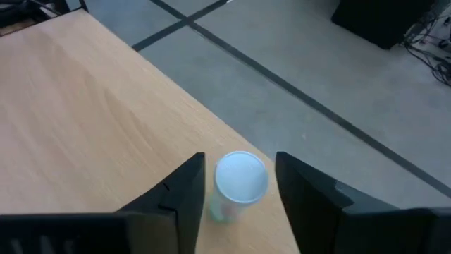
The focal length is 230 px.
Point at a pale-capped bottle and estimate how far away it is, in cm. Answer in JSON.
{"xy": [239, 178], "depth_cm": 10.7}
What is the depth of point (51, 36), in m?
0.220
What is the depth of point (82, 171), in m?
0.158
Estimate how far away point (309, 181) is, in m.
0.076
